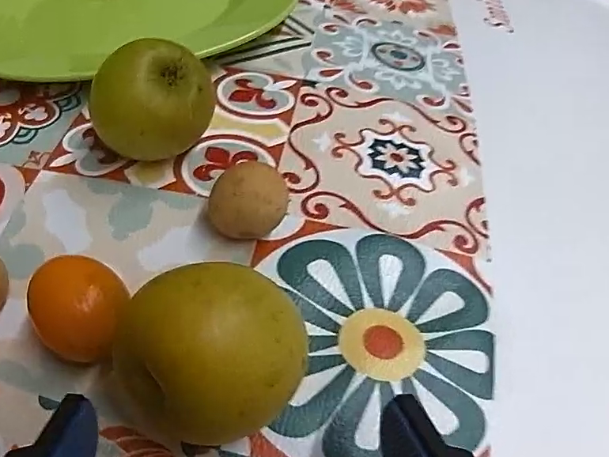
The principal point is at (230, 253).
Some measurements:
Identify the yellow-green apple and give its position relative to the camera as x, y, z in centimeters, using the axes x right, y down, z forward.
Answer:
(-0.6, 1.9, 10.6)
